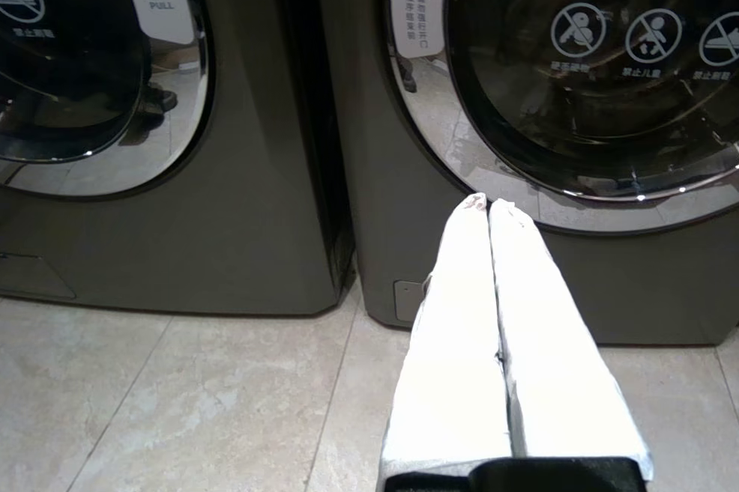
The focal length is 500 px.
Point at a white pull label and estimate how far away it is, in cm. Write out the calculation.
Position in the image: (410, 19)
Endpoints: (391, 15), (442, 15)
Apparent span = 442 - 391 = 51 px
True span ≈ 5.0 cm
Distance from the camera = focal length × true span / apparent span = 500 × 5.0 / 51 = 49.0 cm
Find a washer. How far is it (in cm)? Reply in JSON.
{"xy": [680, 160], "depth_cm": 58.6}
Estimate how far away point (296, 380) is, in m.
0.820
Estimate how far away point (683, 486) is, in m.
0.716
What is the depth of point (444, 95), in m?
0.529
